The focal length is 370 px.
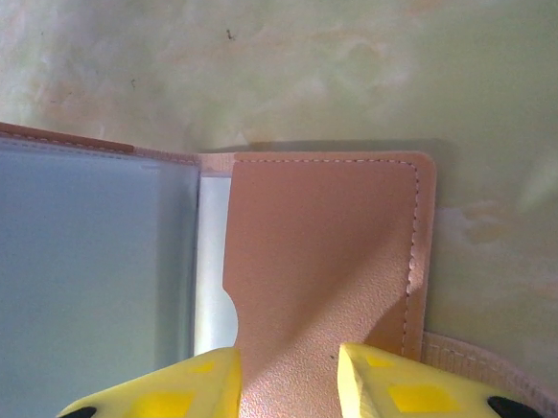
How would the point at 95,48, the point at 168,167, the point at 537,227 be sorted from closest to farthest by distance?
the point at 537,227 < the point at 168,167 < the point at 95,48

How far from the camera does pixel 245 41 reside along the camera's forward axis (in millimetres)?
120

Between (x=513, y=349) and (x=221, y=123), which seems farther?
(x=221, y=123)

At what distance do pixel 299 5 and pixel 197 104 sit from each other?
0.05 metres

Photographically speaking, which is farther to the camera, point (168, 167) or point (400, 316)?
point (168, 167)

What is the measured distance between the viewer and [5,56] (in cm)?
22.6

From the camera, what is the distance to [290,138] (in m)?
0.11

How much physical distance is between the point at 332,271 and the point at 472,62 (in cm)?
5.8

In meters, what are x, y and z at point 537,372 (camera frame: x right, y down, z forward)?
(0.053, 0.034, 0.075)

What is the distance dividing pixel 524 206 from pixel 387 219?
28 millimetres

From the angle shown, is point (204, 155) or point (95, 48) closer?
point (204, 155)

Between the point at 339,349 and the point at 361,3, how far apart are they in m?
0.09

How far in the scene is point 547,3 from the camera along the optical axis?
76 millimetres

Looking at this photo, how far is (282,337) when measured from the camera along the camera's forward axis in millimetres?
103

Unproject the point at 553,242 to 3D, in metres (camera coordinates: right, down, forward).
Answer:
(0.055, 0.007, 0.074)

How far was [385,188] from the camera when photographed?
89 millimetres

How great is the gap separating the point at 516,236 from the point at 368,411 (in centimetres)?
4.7

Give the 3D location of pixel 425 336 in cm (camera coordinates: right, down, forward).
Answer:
(3.4, 3.0, 8.6)

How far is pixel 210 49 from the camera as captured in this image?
129 millimetres

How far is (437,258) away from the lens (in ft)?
0.28

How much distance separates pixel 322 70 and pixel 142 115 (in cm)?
8.1

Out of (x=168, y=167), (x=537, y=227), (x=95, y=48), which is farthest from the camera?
(x=95, y=48)

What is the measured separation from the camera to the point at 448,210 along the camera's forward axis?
0.280ft
